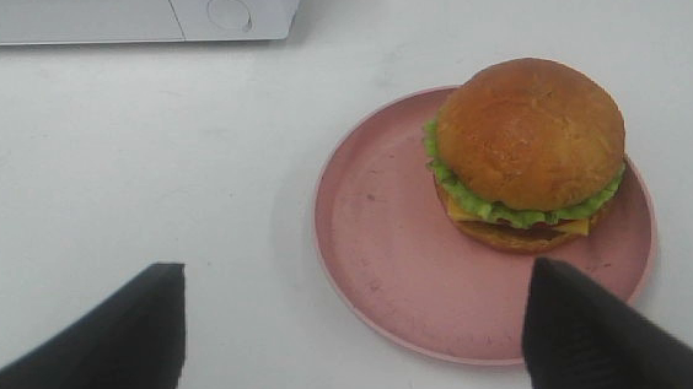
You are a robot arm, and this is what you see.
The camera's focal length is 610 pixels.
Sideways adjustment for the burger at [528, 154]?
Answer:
right 3.8 in
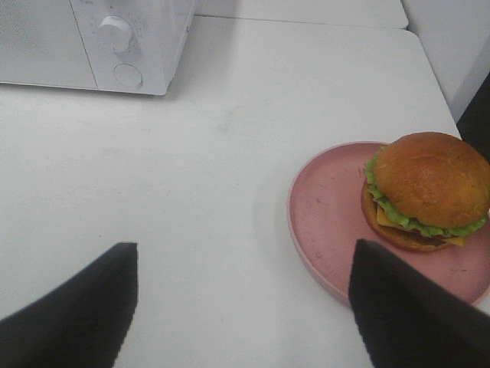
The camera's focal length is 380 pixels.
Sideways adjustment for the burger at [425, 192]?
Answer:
right 6.3 in
